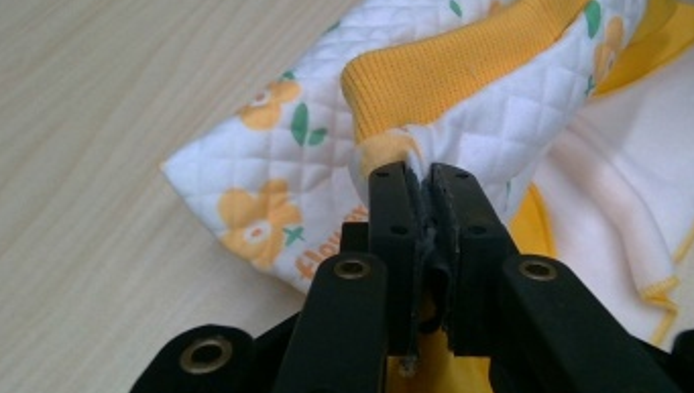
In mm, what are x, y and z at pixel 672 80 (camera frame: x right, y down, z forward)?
(149, -53, 188)

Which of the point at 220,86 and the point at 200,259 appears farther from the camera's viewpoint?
the point at 220,86

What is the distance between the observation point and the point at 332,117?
148 mm

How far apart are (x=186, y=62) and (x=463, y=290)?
0.188m

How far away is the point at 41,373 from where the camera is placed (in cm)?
16.0

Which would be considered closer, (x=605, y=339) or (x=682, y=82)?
(x=605, y=339)

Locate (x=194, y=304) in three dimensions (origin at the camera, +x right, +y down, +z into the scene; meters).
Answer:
(-0.055, 0.039, 0.166)

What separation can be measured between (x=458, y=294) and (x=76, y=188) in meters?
0.174

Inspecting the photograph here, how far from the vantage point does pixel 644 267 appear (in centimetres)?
15.2

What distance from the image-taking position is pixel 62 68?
219 mm

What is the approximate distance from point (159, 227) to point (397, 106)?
0.115 metres

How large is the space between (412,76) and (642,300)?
11.5cm

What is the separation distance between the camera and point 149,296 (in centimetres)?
16.9

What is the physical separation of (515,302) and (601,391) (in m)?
0.019

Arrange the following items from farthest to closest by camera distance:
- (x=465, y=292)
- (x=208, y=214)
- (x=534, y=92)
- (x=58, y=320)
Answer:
1. (x=58, y=320)
2. (x=208, y=214)
3. (x=534, y=92)
4. (x=465, y=292)

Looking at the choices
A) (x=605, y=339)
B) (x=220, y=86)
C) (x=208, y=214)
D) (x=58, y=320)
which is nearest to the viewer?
(x=605, y=339)

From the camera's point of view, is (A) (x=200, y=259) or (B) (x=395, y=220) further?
(A) (x=200, y=259)

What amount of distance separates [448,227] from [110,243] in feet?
0.479

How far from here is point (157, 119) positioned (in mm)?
203

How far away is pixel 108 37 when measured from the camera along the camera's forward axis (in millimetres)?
226

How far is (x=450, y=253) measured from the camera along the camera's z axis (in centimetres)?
8.1

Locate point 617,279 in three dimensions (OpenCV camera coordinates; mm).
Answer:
(97, 30, 151)

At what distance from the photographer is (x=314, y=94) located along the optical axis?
0.146m
